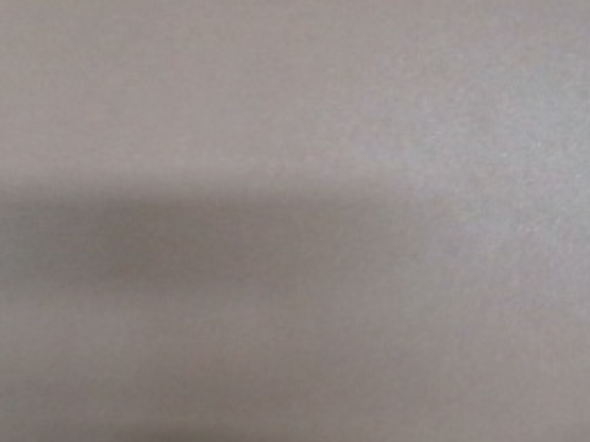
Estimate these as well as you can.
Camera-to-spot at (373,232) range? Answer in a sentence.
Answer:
The picture puts the spot at (373,232) at a depth of 26.5 cm.
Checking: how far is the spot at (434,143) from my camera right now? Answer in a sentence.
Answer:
The range from the camera to the spot at (434,143) is 26.3 cm.
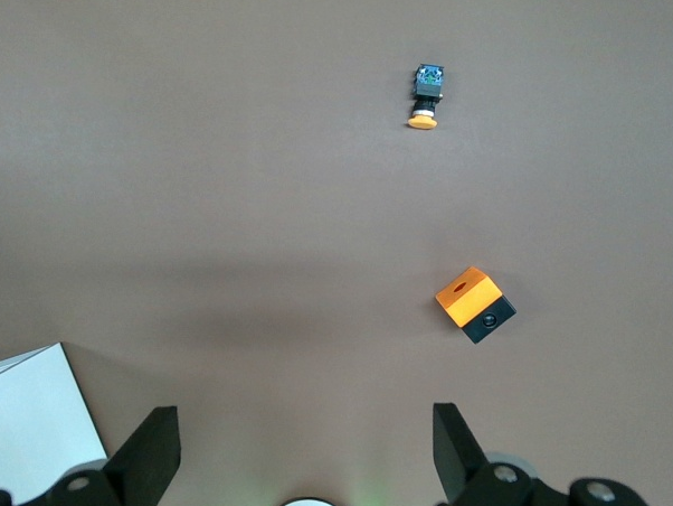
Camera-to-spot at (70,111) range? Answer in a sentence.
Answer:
The picture puts the spot at (70,111) at a depth of 62.4 cm.
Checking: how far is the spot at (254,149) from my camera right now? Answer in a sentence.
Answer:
The range from the camera to the spot at (254,149) is 62.4 cm.
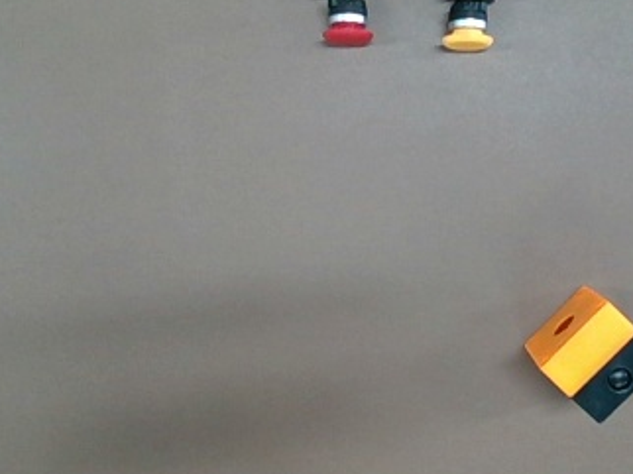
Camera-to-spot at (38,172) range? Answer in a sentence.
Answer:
The picture puts the spot at (38,172) at a depth of 65.1 cm.
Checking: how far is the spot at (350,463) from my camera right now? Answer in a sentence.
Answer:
The range from the camera to the spot at (350,463) is 65.3 cm.
